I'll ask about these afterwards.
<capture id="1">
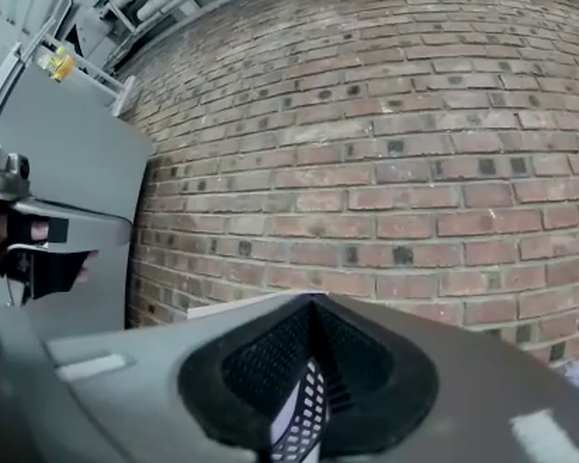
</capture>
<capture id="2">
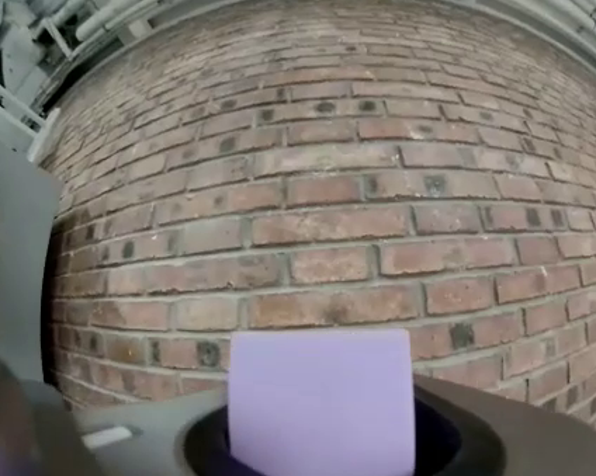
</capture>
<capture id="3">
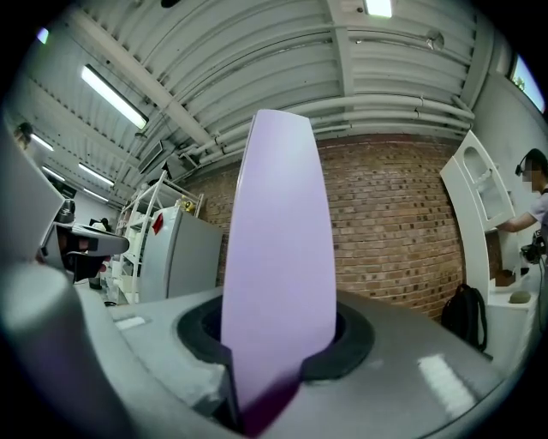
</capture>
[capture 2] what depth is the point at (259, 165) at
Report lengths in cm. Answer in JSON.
{"value_cm": 36.2}
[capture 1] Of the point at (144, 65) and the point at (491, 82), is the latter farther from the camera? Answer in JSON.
{"value": false}
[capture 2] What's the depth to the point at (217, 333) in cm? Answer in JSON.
{"value_cm": 28.7}
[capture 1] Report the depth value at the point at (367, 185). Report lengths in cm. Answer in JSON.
{"value_cm": 43.3}
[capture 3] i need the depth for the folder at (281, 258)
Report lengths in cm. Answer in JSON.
{"value_cm": 6.7}
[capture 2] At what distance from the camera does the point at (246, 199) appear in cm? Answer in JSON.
{"value_cm": 34.5}
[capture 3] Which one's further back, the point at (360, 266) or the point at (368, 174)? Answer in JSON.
{"value": "point at (368, 174)"}
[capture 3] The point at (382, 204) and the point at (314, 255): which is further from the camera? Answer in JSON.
{"value": "point at (382, 204)"}
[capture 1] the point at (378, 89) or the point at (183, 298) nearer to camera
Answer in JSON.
{"value": "point at (378, 89)"}
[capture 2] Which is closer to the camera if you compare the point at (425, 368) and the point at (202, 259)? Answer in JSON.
{"value": "point at (425, 368)"}
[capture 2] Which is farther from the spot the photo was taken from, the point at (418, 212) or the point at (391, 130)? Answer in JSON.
{"value": "point at (391, 130)"}
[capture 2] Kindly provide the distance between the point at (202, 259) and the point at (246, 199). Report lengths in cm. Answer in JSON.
{"value_cm": 11.6}
